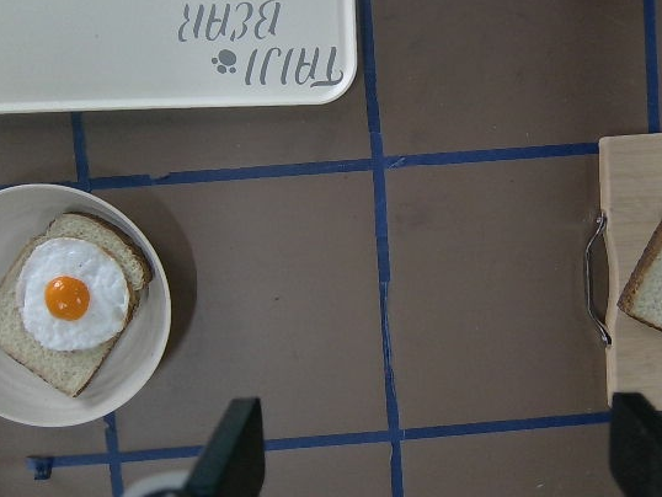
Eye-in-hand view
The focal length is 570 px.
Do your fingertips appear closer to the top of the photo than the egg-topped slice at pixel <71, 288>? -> No.
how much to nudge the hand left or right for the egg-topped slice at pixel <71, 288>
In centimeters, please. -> 26.4 cm left, roughly.
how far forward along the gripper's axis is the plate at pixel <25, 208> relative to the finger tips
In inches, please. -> 12.0 in in the pointing direction.
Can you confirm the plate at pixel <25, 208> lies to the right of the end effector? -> No.
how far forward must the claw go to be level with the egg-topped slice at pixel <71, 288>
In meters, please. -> 0.288 m.
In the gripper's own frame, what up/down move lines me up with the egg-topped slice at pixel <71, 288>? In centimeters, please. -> It's 4.3 cm down in the gripper's frame.
